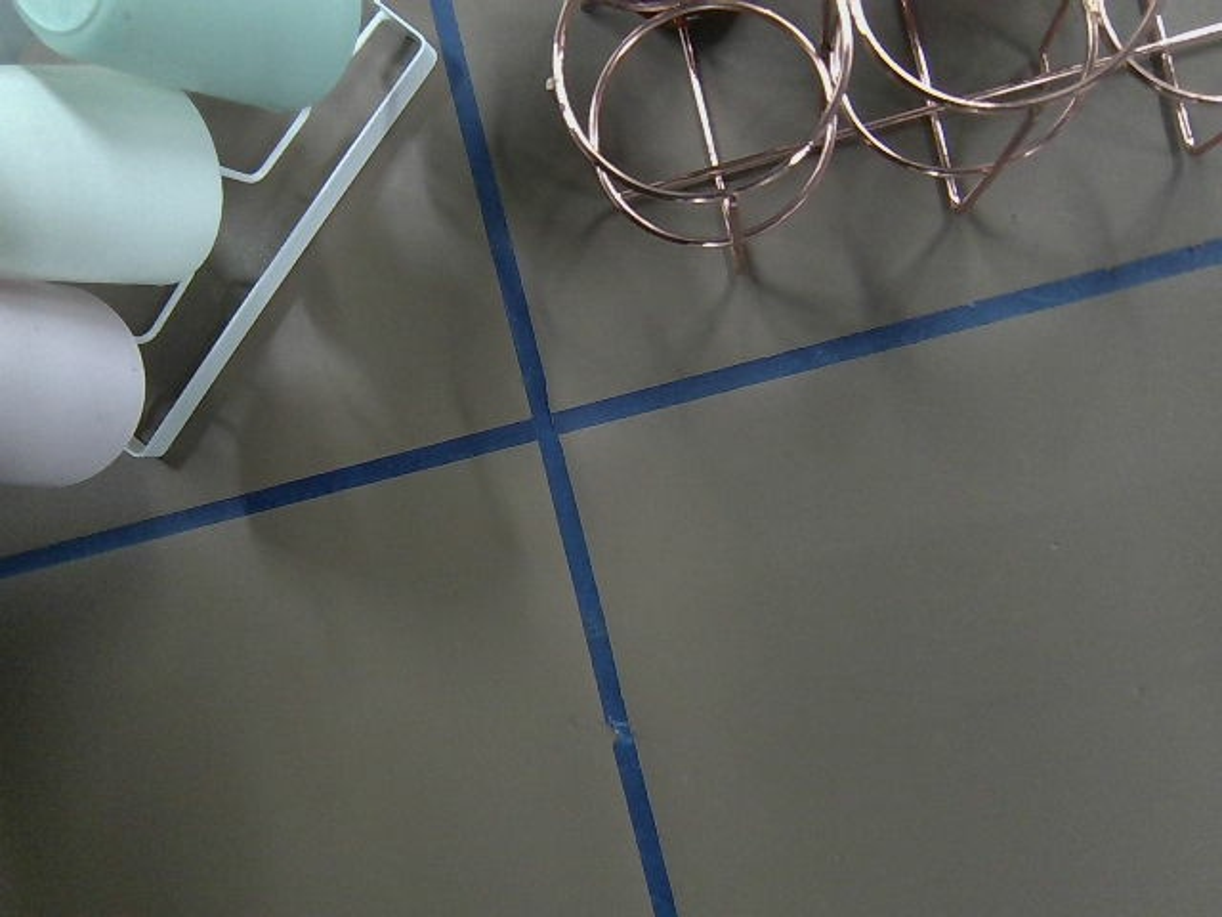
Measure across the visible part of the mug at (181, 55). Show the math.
Physical size ~ 8.8 cm
Edges: (62, 55), (352, 55)
Size in the image = 352 - 62 = 290 px
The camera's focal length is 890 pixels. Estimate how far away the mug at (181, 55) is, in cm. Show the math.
Distance from the camera = focal length * physical size / size in the image = 890 * 8.8 / 290 = 27.0 cm
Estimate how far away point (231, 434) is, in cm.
41.3
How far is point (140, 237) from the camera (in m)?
0.29
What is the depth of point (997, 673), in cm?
35.8
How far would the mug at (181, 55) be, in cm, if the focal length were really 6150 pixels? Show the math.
Distance from the camera = focal length * physical size / size in the image = 6150 * 8.8 / 290 = 186.6 cm
